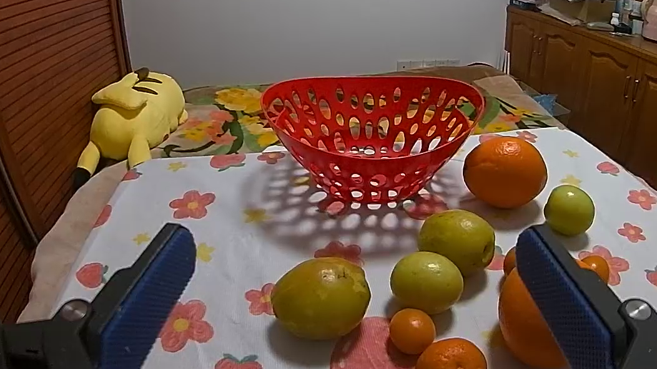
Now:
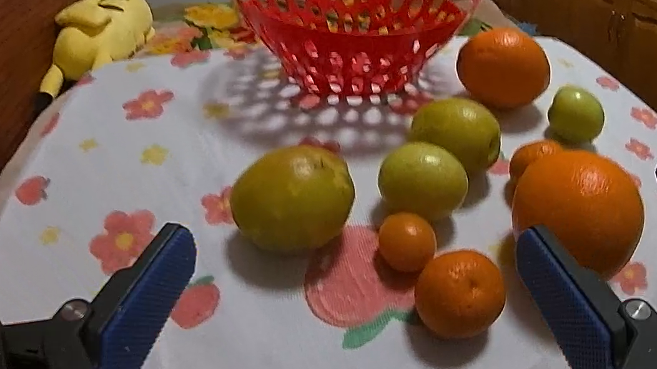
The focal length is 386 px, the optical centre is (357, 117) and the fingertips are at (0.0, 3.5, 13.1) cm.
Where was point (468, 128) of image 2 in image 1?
[465, 237]
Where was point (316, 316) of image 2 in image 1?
out of view
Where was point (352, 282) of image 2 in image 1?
[368, 361]
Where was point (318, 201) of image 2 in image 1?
[341, 303]
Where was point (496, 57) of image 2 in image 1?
[496, 166]
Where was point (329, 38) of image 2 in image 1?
[350, 161]
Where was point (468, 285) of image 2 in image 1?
[454, 366]
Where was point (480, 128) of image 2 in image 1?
[476, 236]
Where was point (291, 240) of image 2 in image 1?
[320, 331]
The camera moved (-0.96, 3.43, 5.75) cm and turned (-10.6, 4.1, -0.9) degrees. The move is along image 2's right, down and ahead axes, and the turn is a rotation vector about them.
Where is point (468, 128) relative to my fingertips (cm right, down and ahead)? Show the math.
Match in image 1: (465, 237)
Lens distortion: too large to triangulate
Depth by eye ≈ 24.7 cm
Right of the camera ≈ 7.3 cm
Down from the camera ≈ 0.7 cm
From the fingertips = (right, down, depth) − fingertips = (7.3, 0.7, 24.7) − (0.0, 3.5, 13.1) = (7.3, -2.8, 11.6) cm
Would the fingertips close on that exact spot? no
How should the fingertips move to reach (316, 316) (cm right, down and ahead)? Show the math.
Match in image 1: out of view, so can't triangulate
Depth by eye ≈ 18.2 cm
Right of the camera ≈ -2.1 cm
Down from the camera ≈ 10.5 cm
From the fingertips = (right, down, depth) − fingertips = (-2.1, 10.5, 18.2) − (0.0, 3.5, 13.1) = (-2.1, 7.0, 5.1) cm
Would the fingertips close on that exact spot? no
